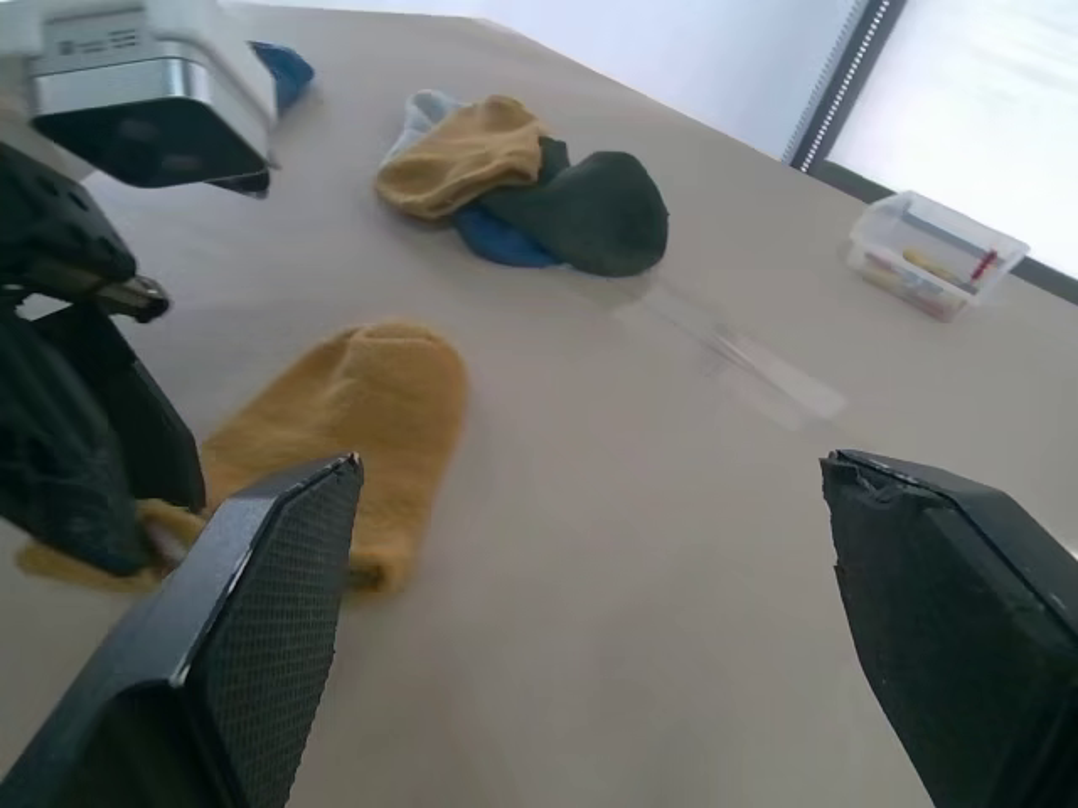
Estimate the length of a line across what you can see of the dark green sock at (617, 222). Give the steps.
True span: about 8.6 cm
Edge pixels: (541, 171), (663, 252)
Span in pixels = sqrt((663 - 541)^2 + (252 - 171)^2) = 146 px
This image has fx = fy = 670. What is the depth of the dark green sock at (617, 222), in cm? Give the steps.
Depth = focal length * true span / span in pixels = 670 * 8.6 / 146 = 39.5 cm
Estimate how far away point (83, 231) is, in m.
0.16
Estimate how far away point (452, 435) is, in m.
0.24
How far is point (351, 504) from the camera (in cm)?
9.8
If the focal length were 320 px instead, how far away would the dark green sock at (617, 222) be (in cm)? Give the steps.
Depth = focal length * true span / span in pixels = 320 * 8.6 / 146 = 18.8 cm
